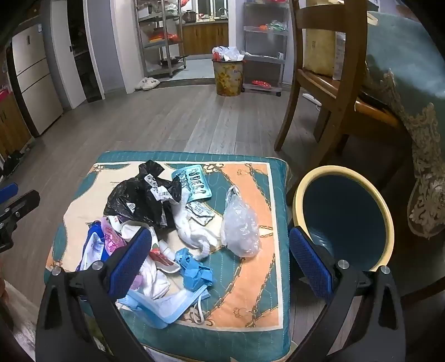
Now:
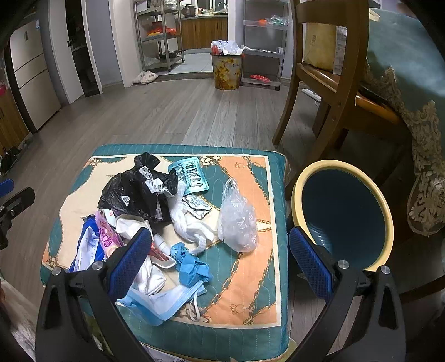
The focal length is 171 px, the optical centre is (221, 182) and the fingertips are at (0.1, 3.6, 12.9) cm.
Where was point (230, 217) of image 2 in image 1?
[233, 224]
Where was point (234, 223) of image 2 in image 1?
[237, 229]
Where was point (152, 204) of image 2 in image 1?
[157, 211]
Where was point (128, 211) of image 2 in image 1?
[133, 217]
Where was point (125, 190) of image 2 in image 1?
[131, 197]
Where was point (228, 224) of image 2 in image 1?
[231, 230]
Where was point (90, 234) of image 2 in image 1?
[95, 240]
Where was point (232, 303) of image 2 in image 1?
[235, 306]
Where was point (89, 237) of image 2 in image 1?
[94, 242]
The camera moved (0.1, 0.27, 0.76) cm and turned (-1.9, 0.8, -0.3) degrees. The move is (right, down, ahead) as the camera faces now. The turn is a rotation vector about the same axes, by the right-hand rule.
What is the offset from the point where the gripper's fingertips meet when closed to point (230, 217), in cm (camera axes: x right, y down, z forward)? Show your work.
Same point in image 1: (233, 224)
Lens distortion: small
With the camera's turn undone = (233, 224) rotated by (1.9, -0.8, 0.3) degrees = (230, 218)
Disparity in y = 218 − 217 = 1 px, too small to triangulate
Depth by eye ≈ 24.2 cm
Right of the camera ≈ 1.4 cm
Down from the camera ≈ 5.1 cm
Offset = (right, down, depth) − fingertips = (1.4, 5.1, 24.2) − (0.1, 3.6, 12.9) = (1.3, 1.5, 11.3) cm
Is that point where the fingertips would close? no
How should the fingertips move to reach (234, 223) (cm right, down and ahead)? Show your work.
Same point in image 1: (237, 229)
Lens distortion: small
With the camera's turn undone = (237, 229) rotated by (1.9, -0.8, 0.3) degrees = (234, 223)
Disparity in x = 234 − 234 = 0 px, too small to triangulate
Depth by eye ≈ 23.4 cm
Right of the camera ≈ 1.9 cm
Down from the camera ≈ 5.7 cm
Offset = (right, down, depth) − fingertips = (1.9, 5.7, 23.4) − (0.1, 3.6, 12.9) = (1.8, 2.1, 10.5) cm
Is that point where the fingertips would close? no
